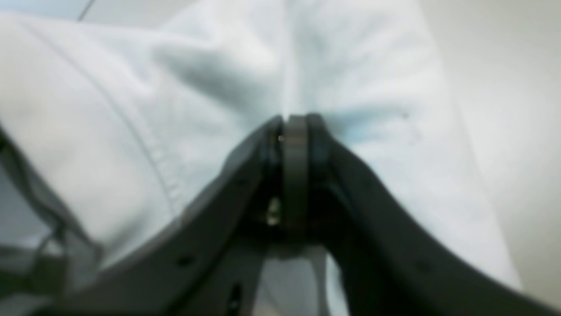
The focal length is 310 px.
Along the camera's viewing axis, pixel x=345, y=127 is 130 millimeters out.
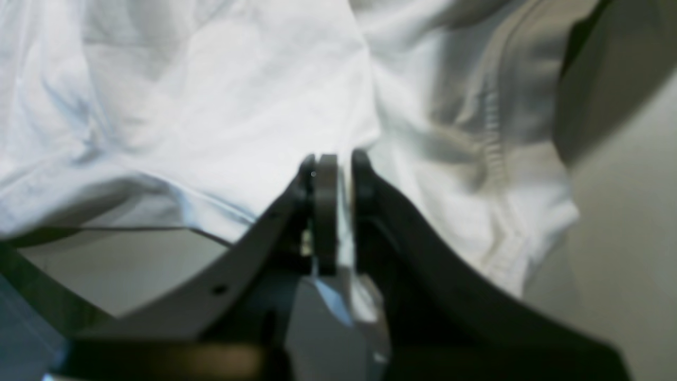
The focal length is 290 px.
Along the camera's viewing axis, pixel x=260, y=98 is 168 millimeters out.
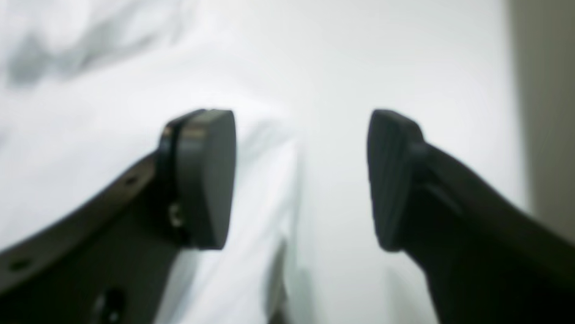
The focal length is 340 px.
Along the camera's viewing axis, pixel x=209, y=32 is 257 millimeters out.
